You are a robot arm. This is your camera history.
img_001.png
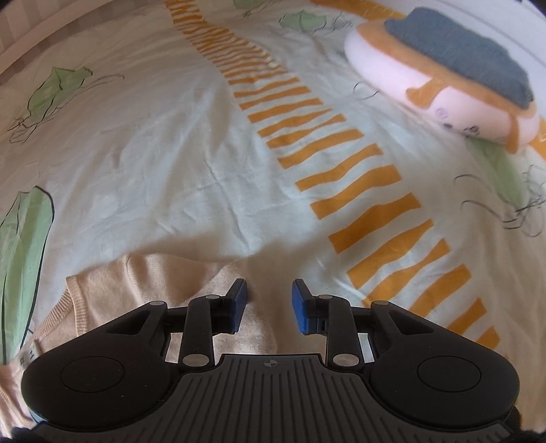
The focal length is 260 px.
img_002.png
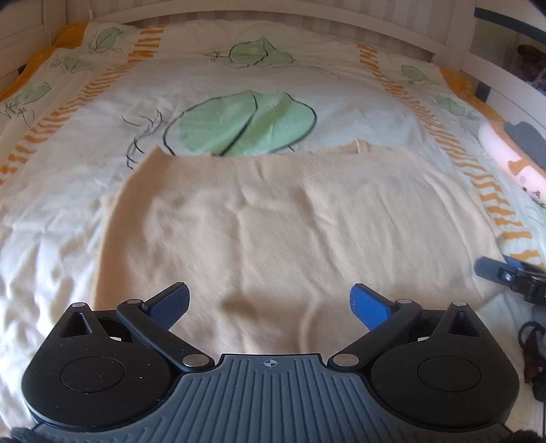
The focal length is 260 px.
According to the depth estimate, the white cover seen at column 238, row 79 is 0.503 m from the camera.
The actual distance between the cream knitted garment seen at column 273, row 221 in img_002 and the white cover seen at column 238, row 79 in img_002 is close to 0.453 m.
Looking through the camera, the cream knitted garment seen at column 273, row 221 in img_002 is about 0.207 m away.
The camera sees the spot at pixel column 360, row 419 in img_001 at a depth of 0.040 m.
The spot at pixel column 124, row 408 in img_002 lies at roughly 0.037 m from the camera.
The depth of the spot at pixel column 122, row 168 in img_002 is 0.262 m.
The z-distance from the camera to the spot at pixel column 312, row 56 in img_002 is 0.727 m.
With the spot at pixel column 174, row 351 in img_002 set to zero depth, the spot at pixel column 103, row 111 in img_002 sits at 0.313 m.
